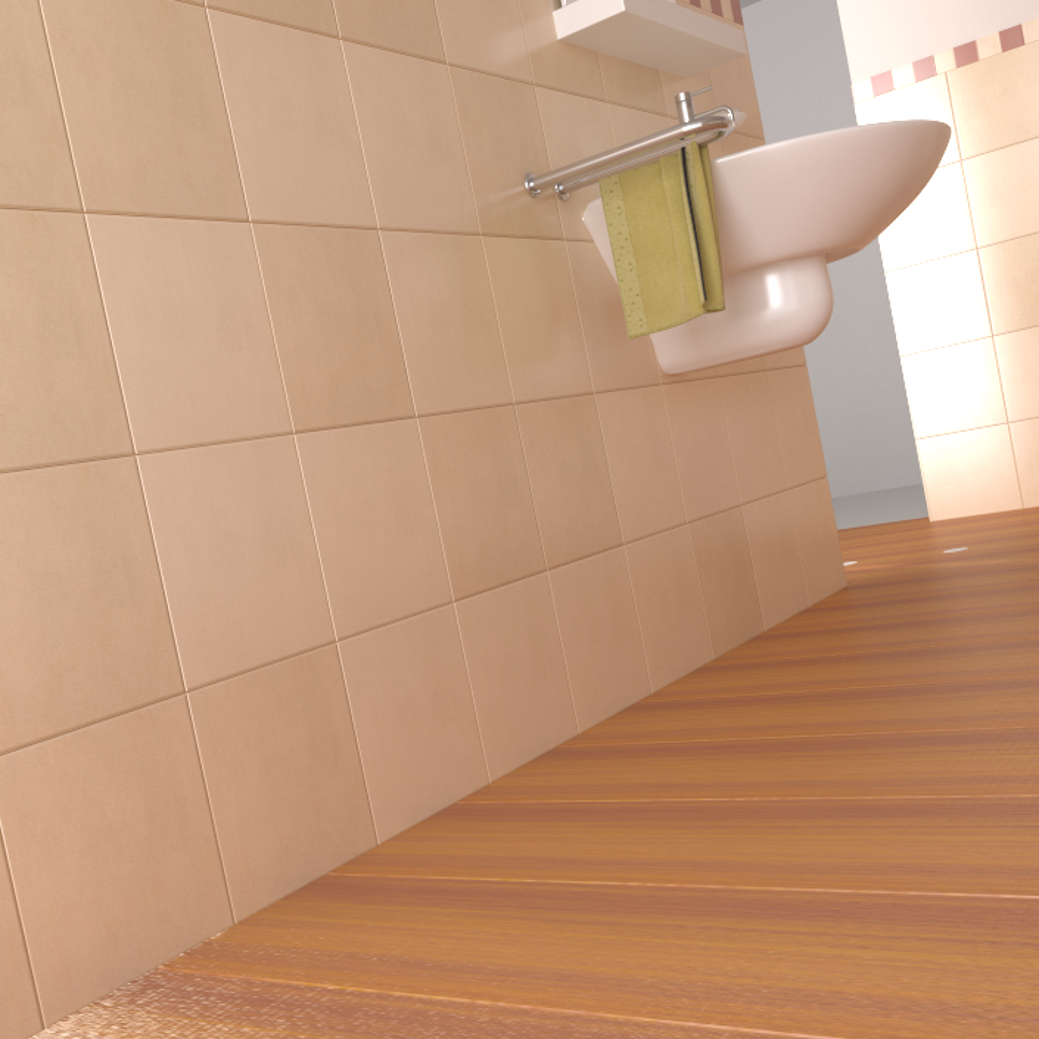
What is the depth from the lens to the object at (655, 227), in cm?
216.1
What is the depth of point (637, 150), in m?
2.092
